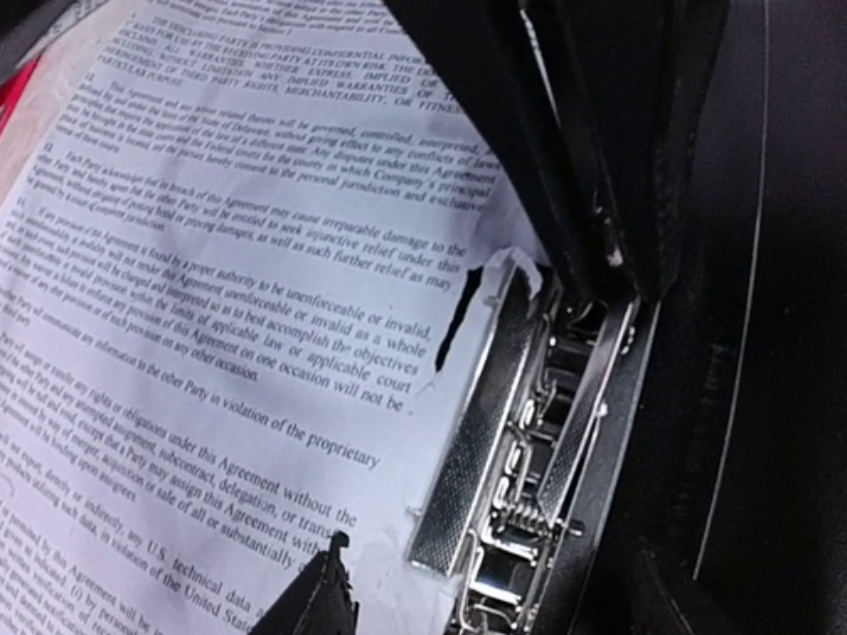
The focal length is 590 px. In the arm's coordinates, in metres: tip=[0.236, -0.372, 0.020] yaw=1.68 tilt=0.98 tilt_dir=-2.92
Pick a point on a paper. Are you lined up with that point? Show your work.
Paper: at (194, 325)
Going straight down, the gripper lands at: (514, 577)
Offset right in the image ≈ -0.080 m
Offset up in the image ≈ 0.057 m
Image right, in the arm's axes = (cos(yaw), sin(yaw)) = (cos(1.68), sin(1.68)) = (-0.109, 0.994)
Image up, in the arm's axes = (-sin(yaw), cos(yaw)) = (-0.994, -0.109)
Move = offset right × image right + offset up × image up = -0.080 × (-0.109, 0.994) + 0.057 × (-0.994, -0.109) = (-0.048, -0.086) m
New position = tip + move = (0.236, -0.372) + (-0.048, -0.086) = (0.188, -0.458) m
Length of the move = √((-0.048)² + (-0.086)²) = 0.098 m
Lined up (within 0.02 m)? 0.098 ≥ 0.02, so no
